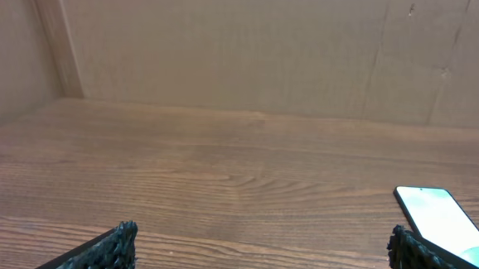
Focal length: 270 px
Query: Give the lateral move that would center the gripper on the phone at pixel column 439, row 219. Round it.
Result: 22 centimetres right.
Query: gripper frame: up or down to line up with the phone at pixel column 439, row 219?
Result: Down.
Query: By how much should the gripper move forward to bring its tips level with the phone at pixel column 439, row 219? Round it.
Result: 19 centimetres.
